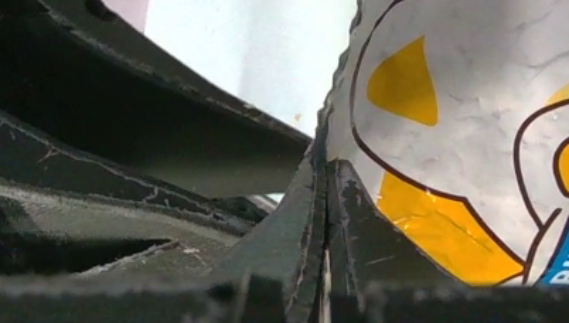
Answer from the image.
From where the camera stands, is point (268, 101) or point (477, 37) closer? point (477, 37)
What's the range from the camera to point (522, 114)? approximately 0.152 m
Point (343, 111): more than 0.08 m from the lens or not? yes
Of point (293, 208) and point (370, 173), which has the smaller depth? point (293, 208)
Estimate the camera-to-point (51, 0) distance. approximately 0.156 m
